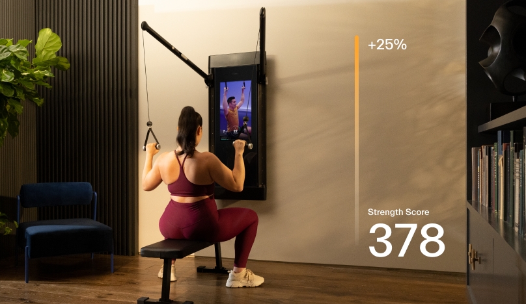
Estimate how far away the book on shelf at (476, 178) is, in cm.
276.2
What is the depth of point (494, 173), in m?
2.172
